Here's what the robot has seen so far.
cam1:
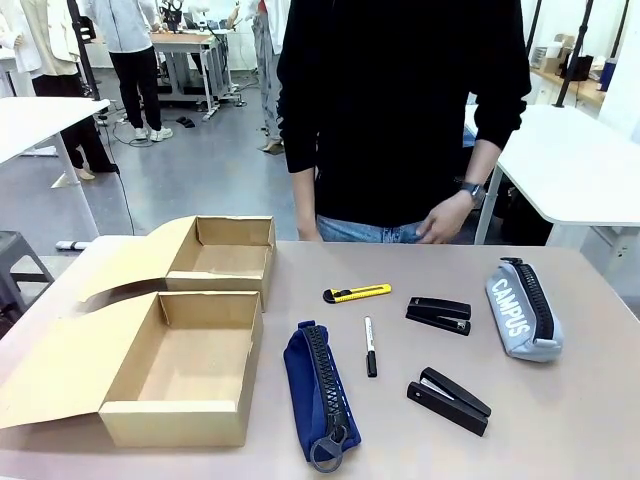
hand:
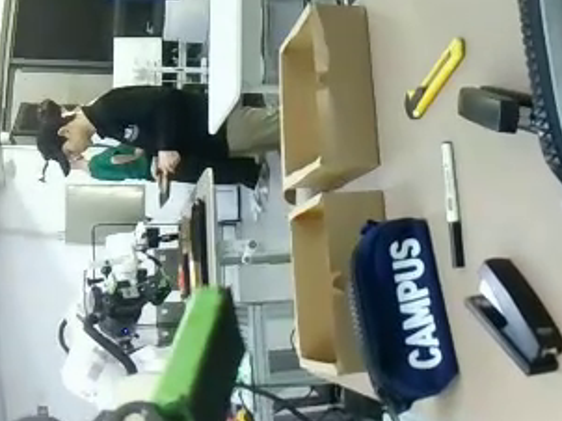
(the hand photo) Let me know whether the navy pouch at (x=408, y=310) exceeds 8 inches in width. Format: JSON {"value": false}
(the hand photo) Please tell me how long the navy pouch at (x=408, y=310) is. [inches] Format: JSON {"value_in": 8}
